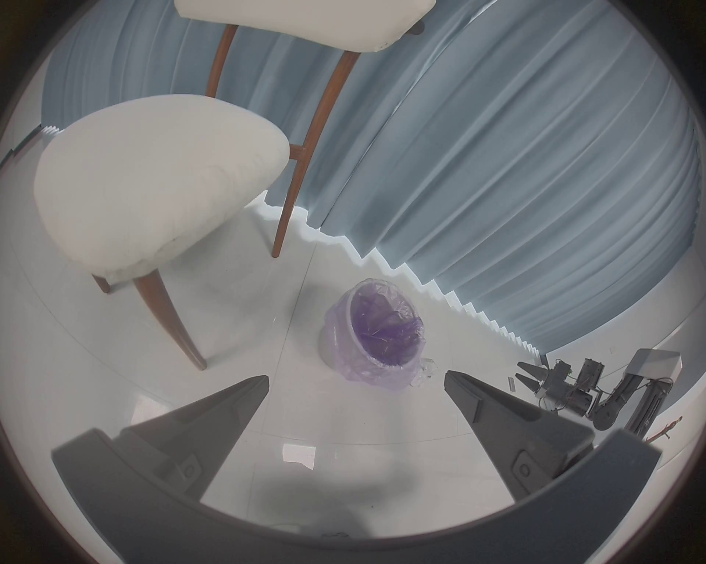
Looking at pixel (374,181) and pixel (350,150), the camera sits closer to pixel (350,150).
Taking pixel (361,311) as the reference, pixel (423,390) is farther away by 7.2 inches.
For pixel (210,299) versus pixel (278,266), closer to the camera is pixel (210,299).
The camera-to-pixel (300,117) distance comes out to 17.7 inches.
